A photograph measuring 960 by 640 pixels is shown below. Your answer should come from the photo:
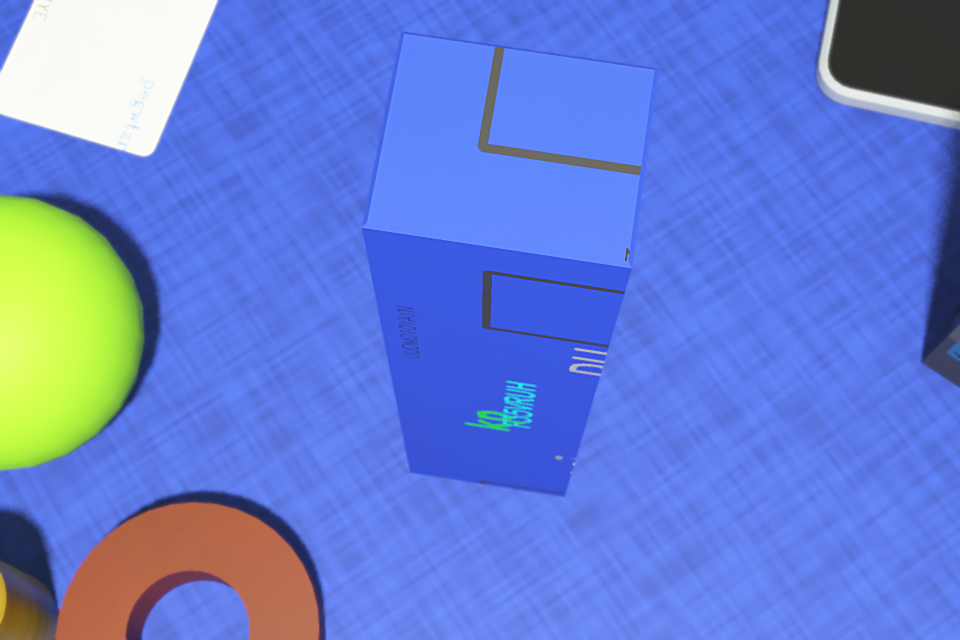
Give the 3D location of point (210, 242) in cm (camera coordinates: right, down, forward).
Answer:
(-8.0, -2.3, 43.3)

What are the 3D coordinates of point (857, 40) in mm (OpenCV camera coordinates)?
(115, -85, 446)

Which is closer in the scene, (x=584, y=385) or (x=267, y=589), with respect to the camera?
(x=584, y=385)

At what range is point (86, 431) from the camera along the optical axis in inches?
14.98

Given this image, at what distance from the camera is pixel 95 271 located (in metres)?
0.373

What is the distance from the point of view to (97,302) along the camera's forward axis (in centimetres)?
37.0

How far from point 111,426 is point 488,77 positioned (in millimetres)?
214

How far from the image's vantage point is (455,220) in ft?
0.772

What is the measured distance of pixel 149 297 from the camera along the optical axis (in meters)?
0.428

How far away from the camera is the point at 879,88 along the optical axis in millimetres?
441

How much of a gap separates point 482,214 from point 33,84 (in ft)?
0.850

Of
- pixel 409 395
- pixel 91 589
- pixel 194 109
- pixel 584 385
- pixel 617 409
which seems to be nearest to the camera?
pixel 584 385

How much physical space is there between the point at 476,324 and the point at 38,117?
0.226m

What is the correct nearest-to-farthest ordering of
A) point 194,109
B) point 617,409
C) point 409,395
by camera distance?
1. point 409,395
2. point 617,409
3. point 194,109

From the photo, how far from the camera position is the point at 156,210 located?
0.437m

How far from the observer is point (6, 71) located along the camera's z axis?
0.450m

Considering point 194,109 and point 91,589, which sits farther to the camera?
point 194,109

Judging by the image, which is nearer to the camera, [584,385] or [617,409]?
[584,385]

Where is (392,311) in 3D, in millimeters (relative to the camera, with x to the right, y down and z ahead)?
(-16, -2, 275)

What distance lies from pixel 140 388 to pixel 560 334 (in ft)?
0.611

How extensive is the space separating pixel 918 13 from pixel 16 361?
0.931 ft

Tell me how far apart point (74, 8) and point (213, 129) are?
0.061m

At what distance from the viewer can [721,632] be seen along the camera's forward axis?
39.8 cm
